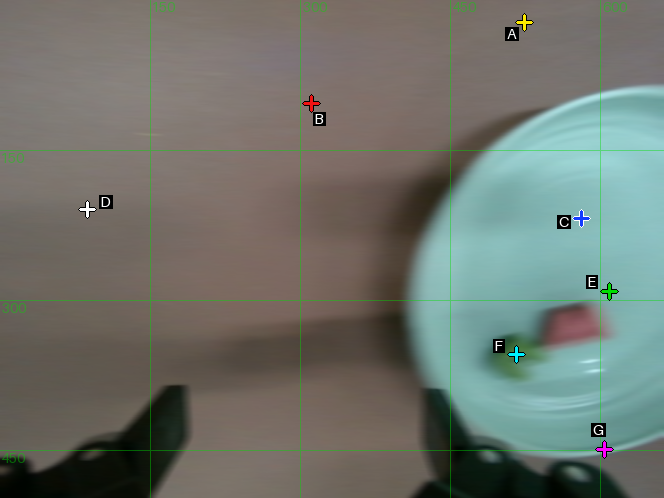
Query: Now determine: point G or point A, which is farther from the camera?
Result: point G
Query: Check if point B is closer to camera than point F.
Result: yes
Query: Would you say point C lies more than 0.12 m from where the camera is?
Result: yes
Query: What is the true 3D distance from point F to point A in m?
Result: approximately 0.176 m
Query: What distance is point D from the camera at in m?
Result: approximately 0.208 m
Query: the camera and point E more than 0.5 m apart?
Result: no
